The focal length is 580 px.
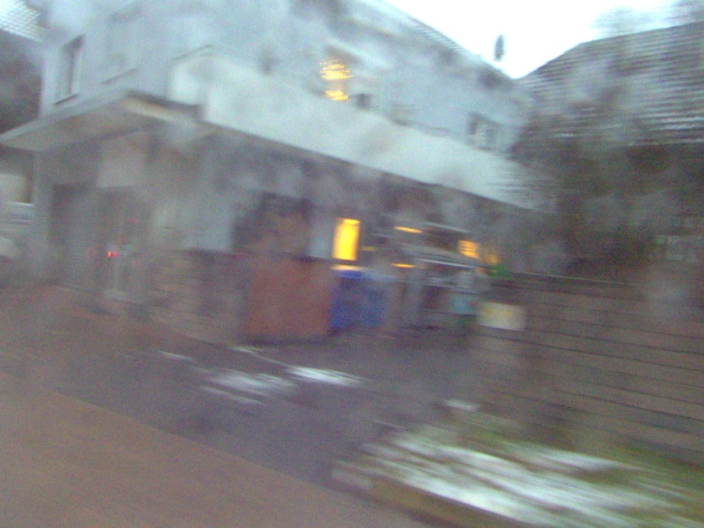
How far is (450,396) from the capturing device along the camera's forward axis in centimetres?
726

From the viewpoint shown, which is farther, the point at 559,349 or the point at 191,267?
the point at 191,267

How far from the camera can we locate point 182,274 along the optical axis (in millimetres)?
9209

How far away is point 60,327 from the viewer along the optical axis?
830 centimetres

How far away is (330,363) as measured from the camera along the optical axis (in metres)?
8.28

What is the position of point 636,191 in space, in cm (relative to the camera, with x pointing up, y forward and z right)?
(62, 543, 254)

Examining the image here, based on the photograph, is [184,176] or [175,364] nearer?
[175,364]

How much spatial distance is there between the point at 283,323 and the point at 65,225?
710cm

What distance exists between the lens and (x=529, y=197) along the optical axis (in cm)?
643

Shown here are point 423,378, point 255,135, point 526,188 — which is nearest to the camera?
point 526,188

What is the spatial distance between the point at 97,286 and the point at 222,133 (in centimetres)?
421

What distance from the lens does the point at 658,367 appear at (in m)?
5.30

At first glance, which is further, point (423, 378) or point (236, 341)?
point (236, 341)

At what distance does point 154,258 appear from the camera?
971 cm

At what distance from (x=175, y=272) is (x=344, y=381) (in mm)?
3822

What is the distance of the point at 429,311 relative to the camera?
13107 mm

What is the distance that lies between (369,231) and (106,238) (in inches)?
223

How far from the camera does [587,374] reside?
5.63 metres

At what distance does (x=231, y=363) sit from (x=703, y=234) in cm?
546

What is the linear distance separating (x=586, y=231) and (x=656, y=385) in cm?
143

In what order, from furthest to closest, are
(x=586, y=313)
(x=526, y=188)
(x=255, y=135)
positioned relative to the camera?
1. (x=255, y=135)
2. (x=526, y=188)
3. (x=586, y=313)

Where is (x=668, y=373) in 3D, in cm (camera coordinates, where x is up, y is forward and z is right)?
(-93, 527, 275)

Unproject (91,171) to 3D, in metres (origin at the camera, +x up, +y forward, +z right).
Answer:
(1.83, 11.59, -5.32)
